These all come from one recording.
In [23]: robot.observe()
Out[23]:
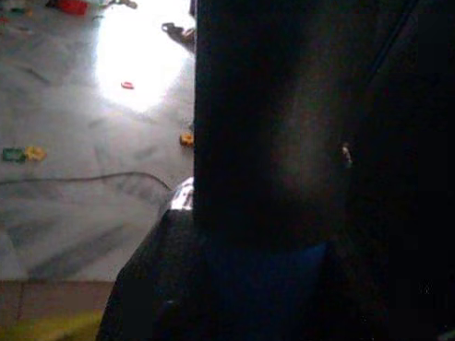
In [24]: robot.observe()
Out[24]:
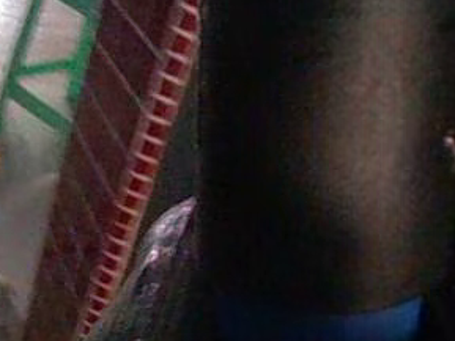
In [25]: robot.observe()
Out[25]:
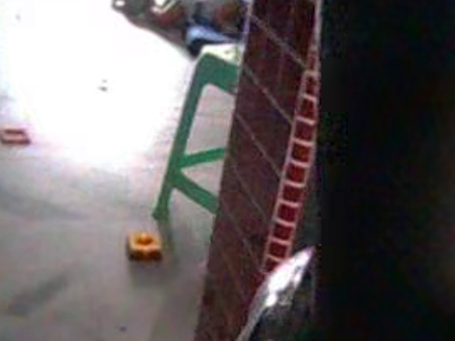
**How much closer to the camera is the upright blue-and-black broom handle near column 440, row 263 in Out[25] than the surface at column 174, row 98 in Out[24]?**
485 millimetres

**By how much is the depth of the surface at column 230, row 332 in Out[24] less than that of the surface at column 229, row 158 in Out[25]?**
696 millimetres

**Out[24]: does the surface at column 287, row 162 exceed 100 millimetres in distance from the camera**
no

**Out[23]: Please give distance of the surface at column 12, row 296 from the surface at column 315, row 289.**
1005 millimetres

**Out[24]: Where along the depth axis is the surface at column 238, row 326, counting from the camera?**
62 millimetres

